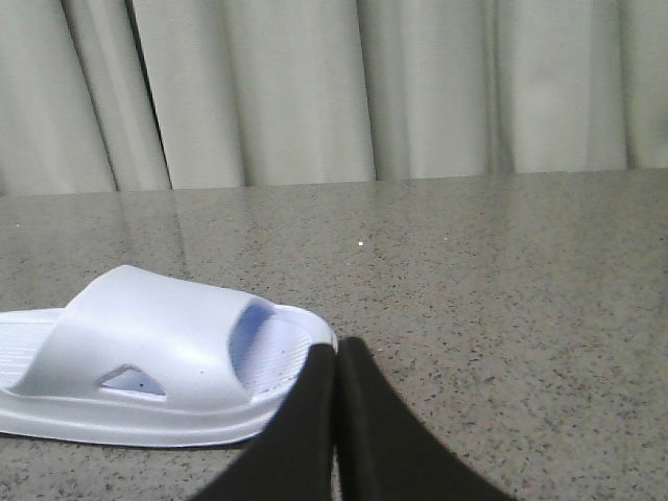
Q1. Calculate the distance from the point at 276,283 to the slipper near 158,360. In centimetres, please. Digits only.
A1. 16.0

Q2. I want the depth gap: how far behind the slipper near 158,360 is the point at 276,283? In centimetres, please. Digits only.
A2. 15.5

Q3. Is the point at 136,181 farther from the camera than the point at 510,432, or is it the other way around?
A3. point at 136,181

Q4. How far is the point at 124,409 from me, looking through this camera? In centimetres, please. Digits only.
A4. 22.8

